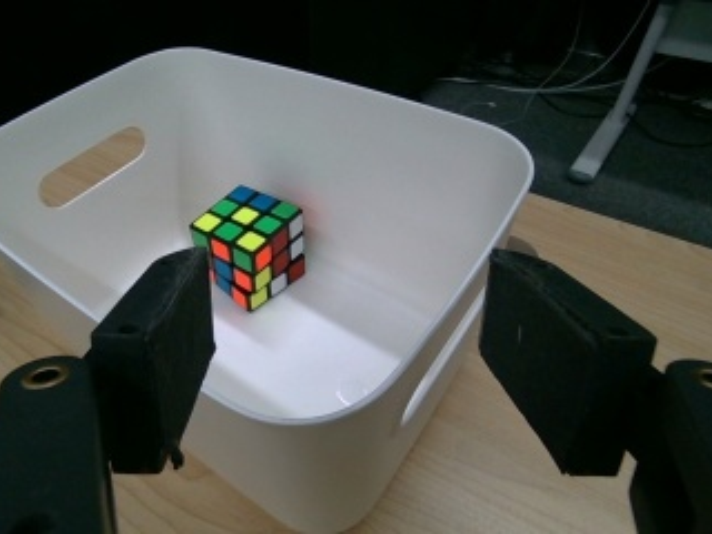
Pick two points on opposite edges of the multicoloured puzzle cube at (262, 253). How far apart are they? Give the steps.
Real size ~ 7.5 cm
Endpoints: (224, 199), (286, 286)
Size in the image = sqrt((286 - 224)**2 + (286 - 199)**2) = 107 px
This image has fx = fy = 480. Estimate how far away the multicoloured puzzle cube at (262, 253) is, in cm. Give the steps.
Depth = focal length * real size / size in the image = 480 * 7.5 / 107 = 33.6 cm
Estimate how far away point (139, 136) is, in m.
0.530
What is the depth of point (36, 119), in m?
0.280
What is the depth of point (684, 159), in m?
1.461
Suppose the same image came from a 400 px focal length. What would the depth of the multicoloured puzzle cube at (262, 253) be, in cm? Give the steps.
Depth = focal length * real size / size in the image = 400 * 7.5 / 107 = 28.0 cm
